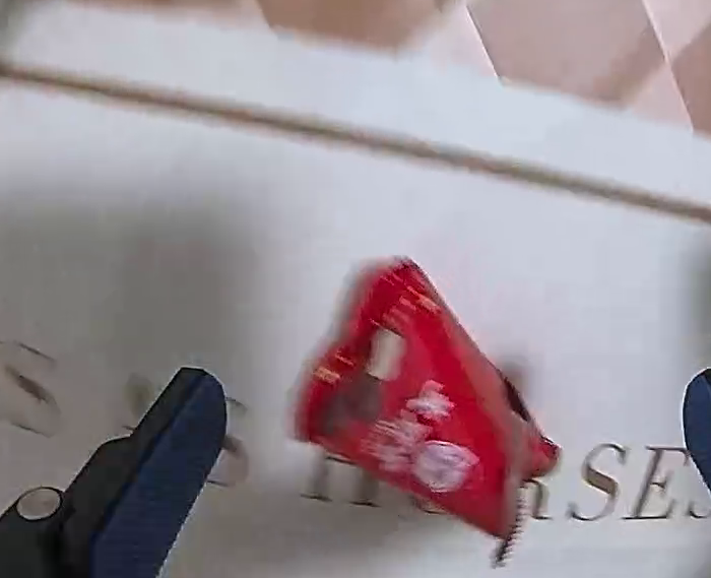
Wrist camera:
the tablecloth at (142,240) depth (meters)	0.14
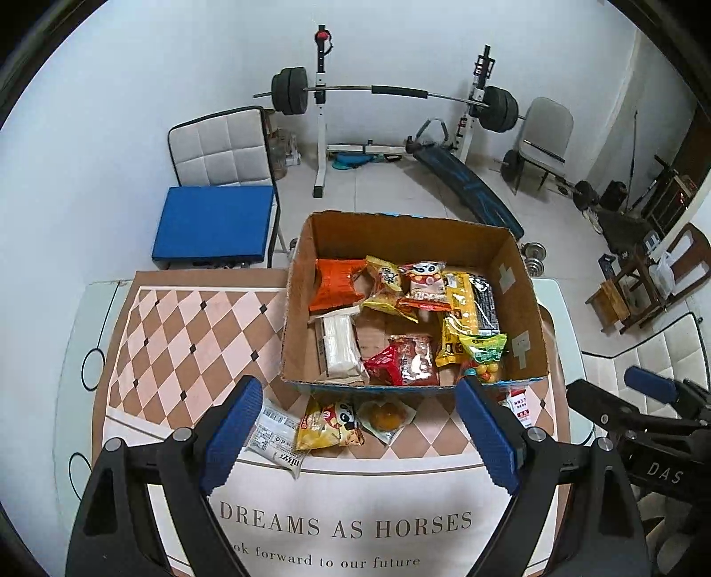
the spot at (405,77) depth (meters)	1.40
